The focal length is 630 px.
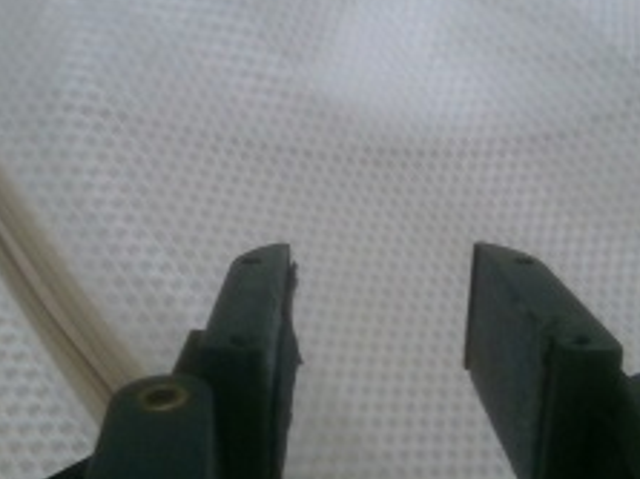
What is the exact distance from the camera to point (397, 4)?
0.256m

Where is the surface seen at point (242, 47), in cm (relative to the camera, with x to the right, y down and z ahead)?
(-2.8, -6.9, 22.6)

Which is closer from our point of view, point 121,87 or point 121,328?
point 121,328

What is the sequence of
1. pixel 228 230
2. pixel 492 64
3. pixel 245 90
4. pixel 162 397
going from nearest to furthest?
pixel 162 397
pixel 228 230
pixel 245 90
pixel 492 64

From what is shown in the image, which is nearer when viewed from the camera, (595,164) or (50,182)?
(50,182)

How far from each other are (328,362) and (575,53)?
16.8cm

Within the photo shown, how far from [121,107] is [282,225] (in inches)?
2.56

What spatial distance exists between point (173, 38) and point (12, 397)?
0.131 meters

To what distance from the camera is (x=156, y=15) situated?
225 millimetres

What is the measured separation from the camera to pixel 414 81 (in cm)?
23.4

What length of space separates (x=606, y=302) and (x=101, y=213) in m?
0.159

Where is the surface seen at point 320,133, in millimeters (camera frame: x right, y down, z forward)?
(0, -36, 216)

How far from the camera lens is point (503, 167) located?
0.222 meters

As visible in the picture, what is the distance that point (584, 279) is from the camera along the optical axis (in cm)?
20.3

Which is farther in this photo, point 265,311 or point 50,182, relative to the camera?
point 50,182

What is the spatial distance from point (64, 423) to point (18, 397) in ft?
0.045

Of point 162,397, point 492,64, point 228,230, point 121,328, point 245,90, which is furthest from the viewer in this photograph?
point 492,64

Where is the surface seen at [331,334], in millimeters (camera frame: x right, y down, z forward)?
(3, 28, 181)

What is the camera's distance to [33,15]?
0.217 m

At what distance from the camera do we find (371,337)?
0.598ft

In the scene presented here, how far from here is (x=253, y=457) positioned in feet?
0.246

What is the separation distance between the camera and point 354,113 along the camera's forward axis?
8.73 inches

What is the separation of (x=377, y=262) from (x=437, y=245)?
2.2 cm
